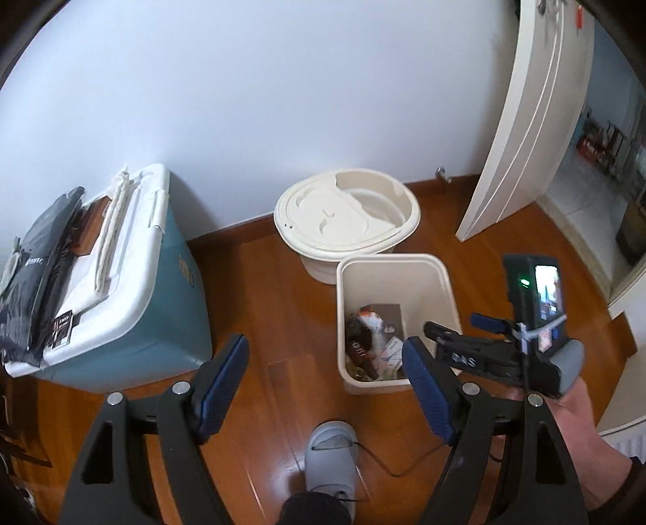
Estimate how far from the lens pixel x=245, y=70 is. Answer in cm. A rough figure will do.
Depth: 40 centimeters.
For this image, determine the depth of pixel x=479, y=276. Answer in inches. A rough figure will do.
Its depth is about 28 inches.
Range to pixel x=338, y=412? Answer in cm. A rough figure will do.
About 50 centimeters from the camera.
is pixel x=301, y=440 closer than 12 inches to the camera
no
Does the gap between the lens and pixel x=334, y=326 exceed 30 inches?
no
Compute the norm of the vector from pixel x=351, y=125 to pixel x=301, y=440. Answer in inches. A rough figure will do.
Looks like 32 inches.
